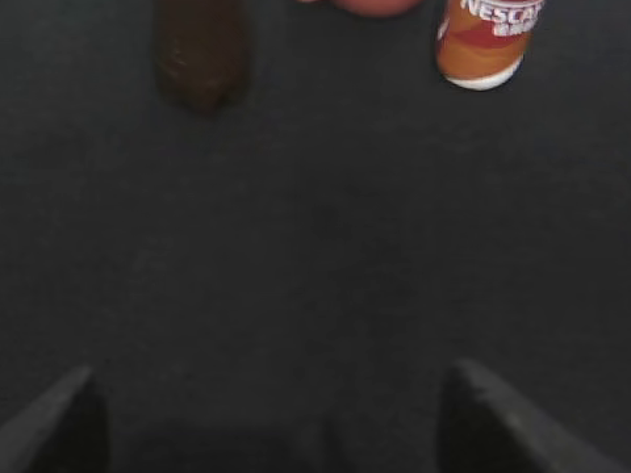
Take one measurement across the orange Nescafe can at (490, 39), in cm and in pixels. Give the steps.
Real size ≈ 5.4 cm
Endpoints: (437, 39), (529, 39)
Size in pixels = 529 − 437 = 92 px
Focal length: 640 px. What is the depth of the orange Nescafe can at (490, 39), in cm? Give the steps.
Distance = focal length × real size ÷ size in pixels = 640 × 5.4 ÷ 92 = 37.6 cm
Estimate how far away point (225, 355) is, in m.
0.307
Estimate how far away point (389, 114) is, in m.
0.391
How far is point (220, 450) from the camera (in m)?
0.284
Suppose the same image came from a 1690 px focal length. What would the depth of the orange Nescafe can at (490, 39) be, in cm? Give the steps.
Distance = focal length × real size ÷ size in pixels = 1690 × 5.4 ÷ 92 = 99.2 cm
